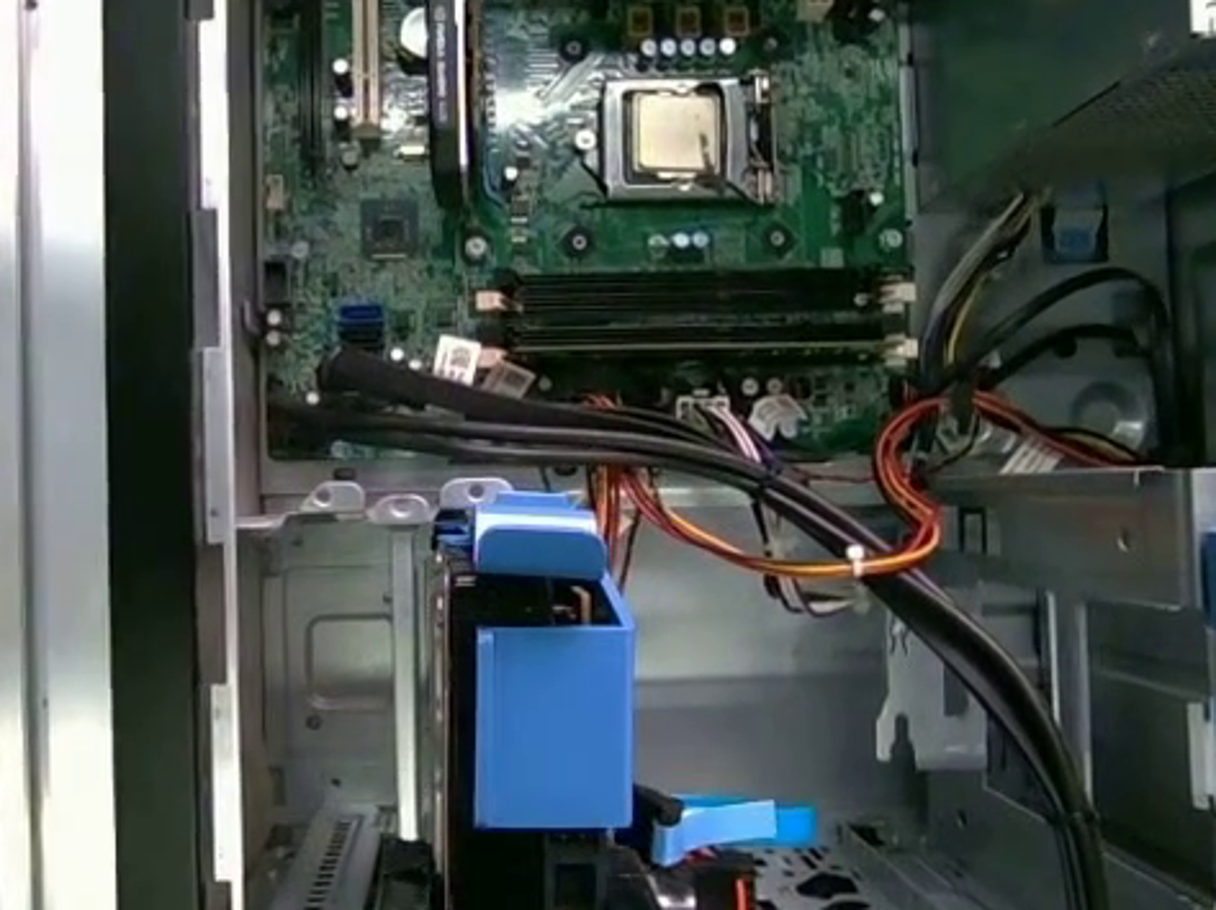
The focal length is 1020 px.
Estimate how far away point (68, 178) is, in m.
0.401
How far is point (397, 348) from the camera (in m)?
0.381
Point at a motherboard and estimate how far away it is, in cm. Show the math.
Position in the image: (582, 83)
Endpoints: (263, 149), (901, 149)
Size in the image = 901 - 263 = 638 px
Physical size ≈ 24.2 cm
Distance from the camera = focal length · physical size / size in the image = 1020 · 24.2 / 638 = 38.7 cm
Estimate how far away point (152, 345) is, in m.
0.224
